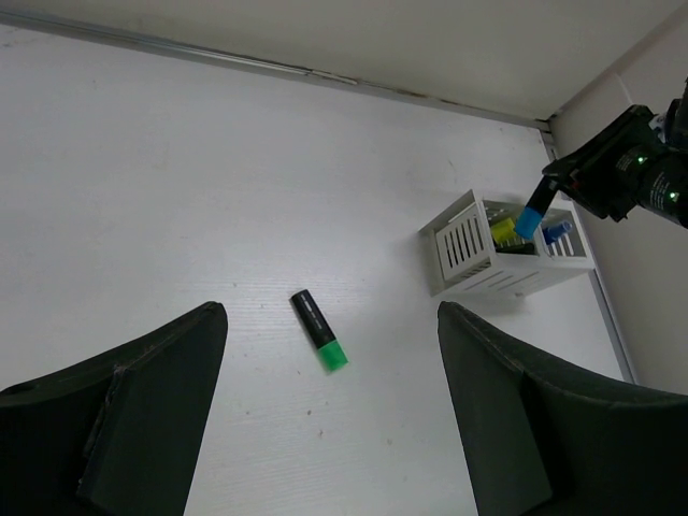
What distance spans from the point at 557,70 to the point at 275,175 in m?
0.578

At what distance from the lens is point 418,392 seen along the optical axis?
0.549 metres

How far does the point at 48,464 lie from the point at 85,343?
1.399 feet

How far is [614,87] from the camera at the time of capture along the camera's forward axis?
0.797 meters

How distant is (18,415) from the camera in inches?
2.18

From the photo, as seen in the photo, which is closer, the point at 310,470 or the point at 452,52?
the point at 310,470

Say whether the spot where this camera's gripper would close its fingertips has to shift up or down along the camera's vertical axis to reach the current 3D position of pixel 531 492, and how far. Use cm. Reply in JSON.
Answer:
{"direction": "down", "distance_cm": 2.6}

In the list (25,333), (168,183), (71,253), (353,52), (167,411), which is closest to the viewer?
(167,411)

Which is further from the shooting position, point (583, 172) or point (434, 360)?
point (434, 360)

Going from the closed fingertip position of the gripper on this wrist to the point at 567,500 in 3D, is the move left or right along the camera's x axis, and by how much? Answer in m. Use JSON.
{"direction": "right", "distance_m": 0.042}

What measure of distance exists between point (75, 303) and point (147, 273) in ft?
0.247

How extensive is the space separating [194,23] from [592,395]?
67.0cm

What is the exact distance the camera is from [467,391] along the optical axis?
0.371 feet

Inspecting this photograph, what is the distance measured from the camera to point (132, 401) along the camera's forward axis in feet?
0.277

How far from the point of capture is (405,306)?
1.929 ft

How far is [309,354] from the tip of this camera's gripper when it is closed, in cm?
37.5

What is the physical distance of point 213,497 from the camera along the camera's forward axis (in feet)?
1.375

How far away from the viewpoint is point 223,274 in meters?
0.503

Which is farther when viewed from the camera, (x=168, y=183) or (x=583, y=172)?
(x=168, y=183)

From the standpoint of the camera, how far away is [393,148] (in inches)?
27.13

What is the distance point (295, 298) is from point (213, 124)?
0.267 m

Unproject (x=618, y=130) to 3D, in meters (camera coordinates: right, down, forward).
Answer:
(0.273, -0.134, 0.418)

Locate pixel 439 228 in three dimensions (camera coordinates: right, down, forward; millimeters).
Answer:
(136, -53, 622)

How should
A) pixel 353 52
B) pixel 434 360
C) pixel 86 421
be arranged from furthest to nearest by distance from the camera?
pixel 353 52 > pixel 434 360 > pixel 86 421

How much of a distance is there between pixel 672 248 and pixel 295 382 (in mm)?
674

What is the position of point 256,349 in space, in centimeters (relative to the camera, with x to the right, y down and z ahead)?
(-10.5, 9.9, 48.7)

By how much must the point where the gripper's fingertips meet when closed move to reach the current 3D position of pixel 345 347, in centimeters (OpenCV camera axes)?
(0.4, 8.9, 38.2)
